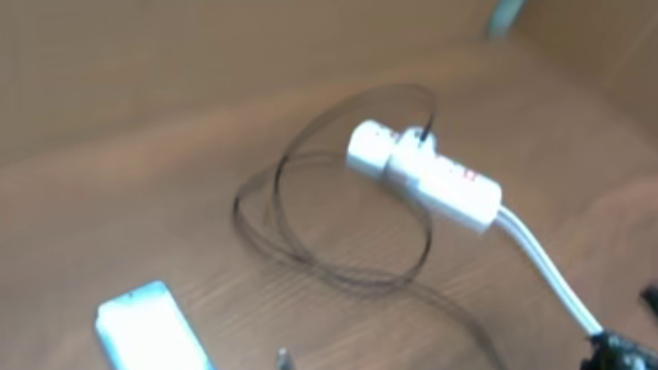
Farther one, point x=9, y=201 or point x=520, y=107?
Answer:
Point x=520, y=107 is more distant.
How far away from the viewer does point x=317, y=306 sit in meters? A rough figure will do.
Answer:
Point x=317, y=306 sits about 0.62 metres away.
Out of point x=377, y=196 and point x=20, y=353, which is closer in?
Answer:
Point x=20, y=353, by the look of it.
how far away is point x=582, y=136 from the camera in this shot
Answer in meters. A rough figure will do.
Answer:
Around 0.96 metres.
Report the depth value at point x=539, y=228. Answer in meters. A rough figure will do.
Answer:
Roughly 0.79 metres from the viewpoint.
